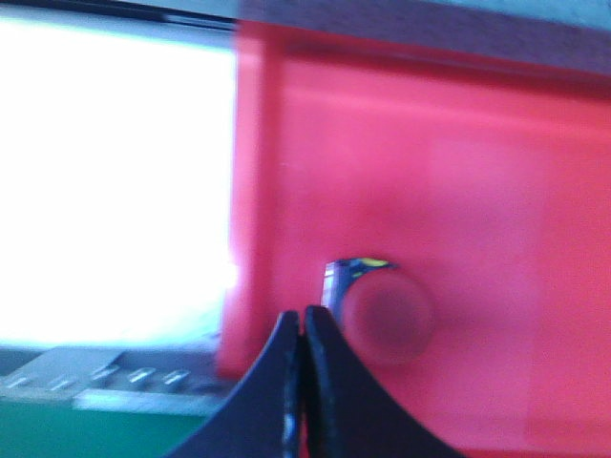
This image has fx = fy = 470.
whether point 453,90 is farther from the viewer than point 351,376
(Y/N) Y
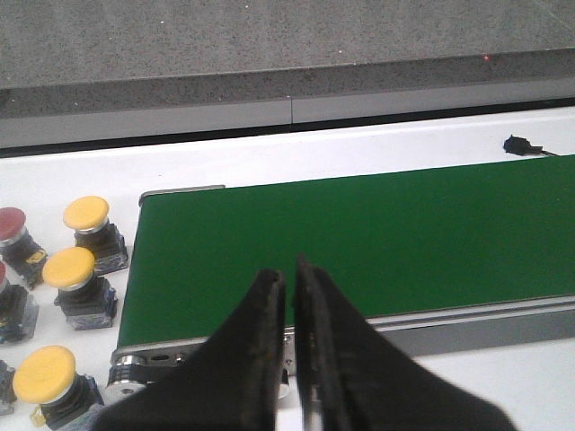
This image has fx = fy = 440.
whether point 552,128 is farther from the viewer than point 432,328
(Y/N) Y
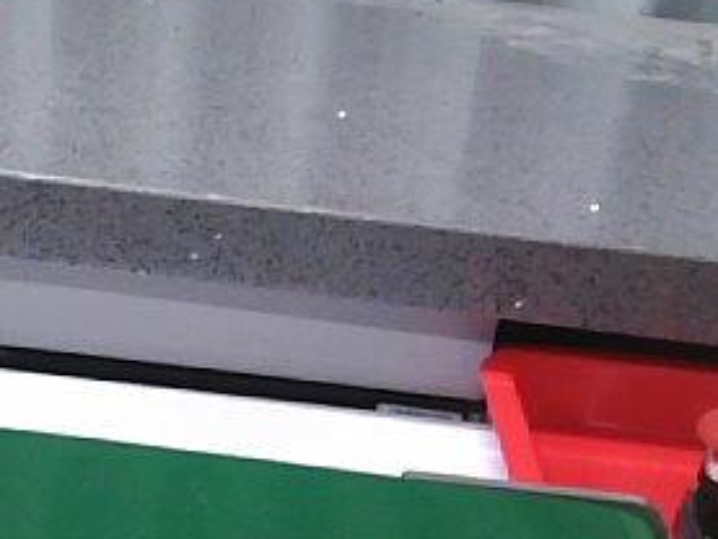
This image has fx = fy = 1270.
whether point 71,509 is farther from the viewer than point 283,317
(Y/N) N
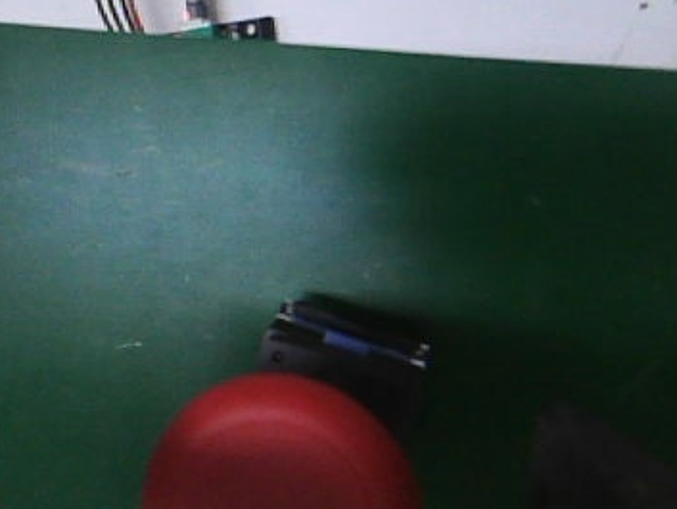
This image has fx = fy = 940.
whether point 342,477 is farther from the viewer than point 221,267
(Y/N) N
